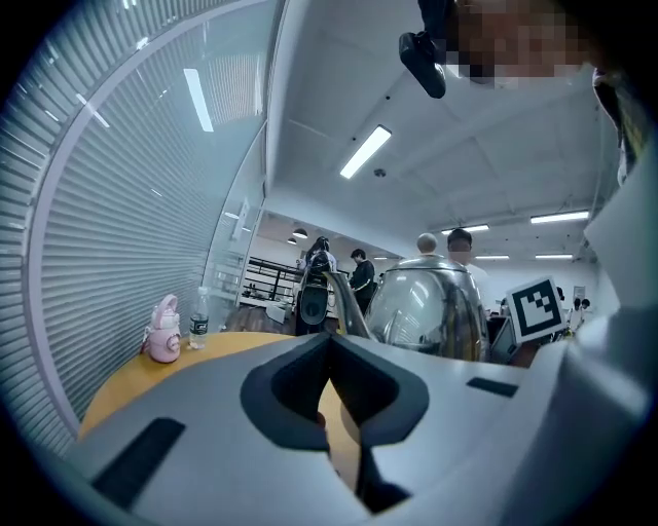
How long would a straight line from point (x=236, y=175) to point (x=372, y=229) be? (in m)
I'd say 3.64 m.

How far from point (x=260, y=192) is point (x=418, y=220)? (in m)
The distance is about 4.89 m.

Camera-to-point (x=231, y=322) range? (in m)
Approximately 2.17 m.

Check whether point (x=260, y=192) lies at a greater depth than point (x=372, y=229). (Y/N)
N

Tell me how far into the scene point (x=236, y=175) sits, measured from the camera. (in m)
About 1.06 m.

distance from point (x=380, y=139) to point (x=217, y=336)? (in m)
Looks like 2.37 m.

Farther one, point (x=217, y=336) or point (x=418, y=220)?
Point (x=418, y=220).

